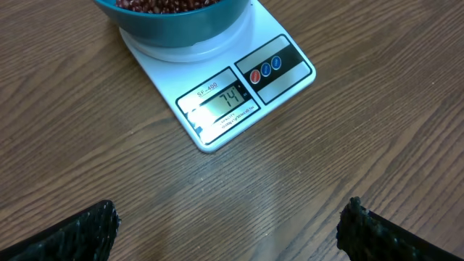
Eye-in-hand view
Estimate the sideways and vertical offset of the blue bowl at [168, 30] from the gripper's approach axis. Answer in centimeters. left: 5.0; up: 6.3
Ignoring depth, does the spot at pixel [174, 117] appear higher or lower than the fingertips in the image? higher
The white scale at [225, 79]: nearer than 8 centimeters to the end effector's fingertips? no
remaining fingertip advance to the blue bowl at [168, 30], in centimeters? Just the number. 12.8
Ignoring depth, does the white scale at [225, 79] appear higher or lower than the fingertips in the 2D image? higher
